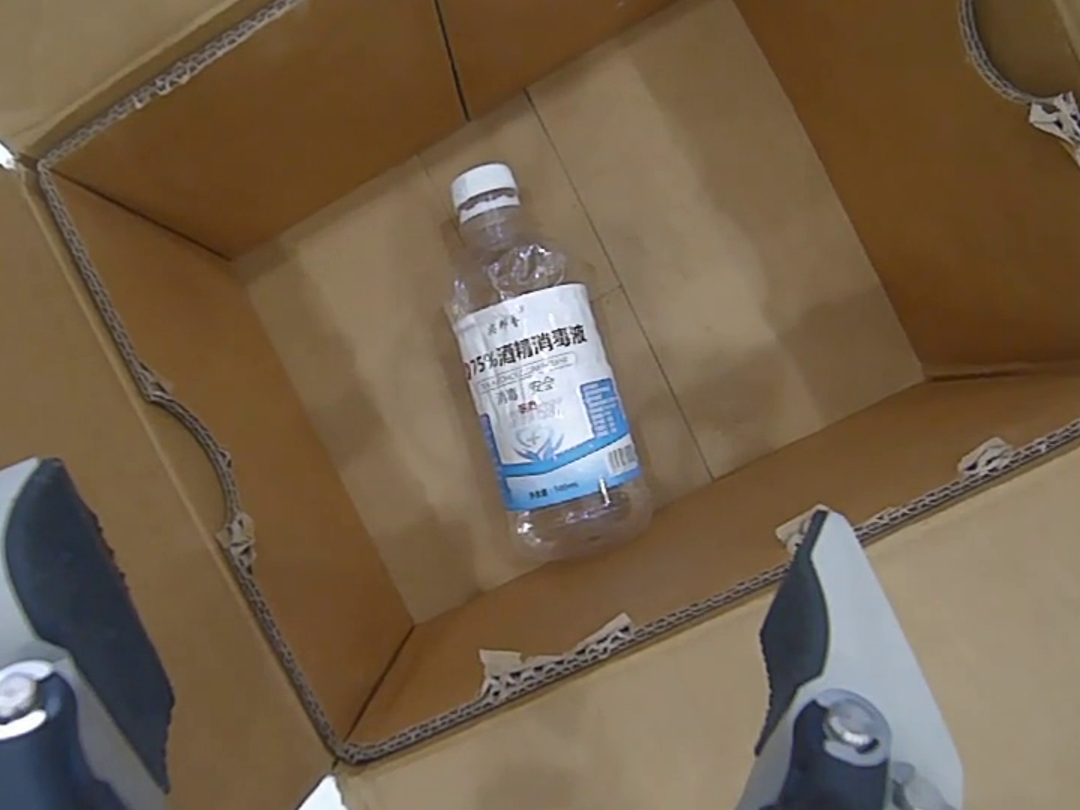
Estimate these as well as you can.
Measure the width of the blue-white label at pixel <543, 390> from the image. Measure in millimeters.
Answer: 61 millimetres
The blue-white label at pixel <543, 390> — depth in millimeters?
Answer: 309 millimetres
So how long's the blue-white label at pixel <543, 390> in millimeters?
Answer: 90 millimetres
